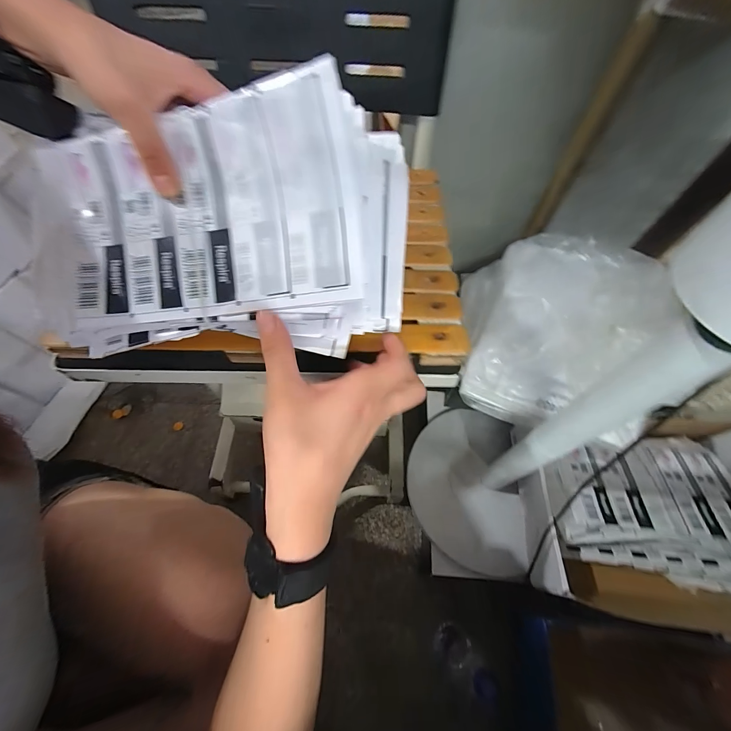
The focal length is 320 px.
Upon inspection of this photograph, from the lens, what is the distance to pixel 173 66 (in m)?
0.227

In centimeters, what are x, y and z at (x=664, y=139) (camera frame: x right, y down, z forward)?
(46.0, -34.8, 48.8)

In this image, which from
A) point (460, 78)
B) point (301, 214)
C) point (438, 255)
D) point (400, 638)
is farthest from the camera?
point (400, 638)

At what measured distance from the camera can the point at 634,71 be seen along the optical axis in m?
0.371

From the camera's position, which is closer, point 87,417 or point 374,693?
point 374,693

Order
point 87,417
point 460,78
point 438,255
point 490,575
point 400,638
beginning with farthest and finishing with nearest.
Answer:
point 87,417 → point 400,638 → point 490,575 → point 460,78 → point 438,255

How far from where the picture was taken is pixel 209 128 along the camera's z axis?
0.225m

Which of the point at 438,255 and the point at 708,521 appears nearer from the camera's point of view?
the point at 438,255

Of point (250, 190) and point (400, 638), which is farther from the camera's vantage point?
point (400, 638)

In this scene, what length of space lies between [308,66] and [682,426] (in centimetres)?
69.7

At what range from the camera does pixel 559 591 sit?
0.391 meters

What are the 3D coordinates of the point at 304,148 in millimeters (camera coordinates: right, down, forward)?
(-41, -146, 213)

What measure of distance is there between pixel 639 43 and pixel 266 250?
481mm

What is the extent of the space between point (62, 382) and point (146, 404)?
19.1 centimetres

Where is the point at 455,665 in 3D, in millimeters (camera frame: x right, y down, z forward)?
(154, 516, 547)

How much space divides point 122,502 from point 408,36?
606 millimetres

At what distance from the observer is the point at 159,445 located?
2.490 feet

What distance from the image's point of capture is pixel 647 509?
0.449m

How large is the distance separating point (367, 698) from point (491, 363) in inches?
24.34

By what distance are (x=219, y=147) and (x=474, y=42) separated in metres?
0.368

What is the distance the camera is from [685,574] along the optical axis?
1.458ft

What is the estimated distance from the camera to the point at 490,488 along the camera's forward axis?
0.562 meters

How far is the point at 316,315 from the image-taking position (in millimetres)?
233
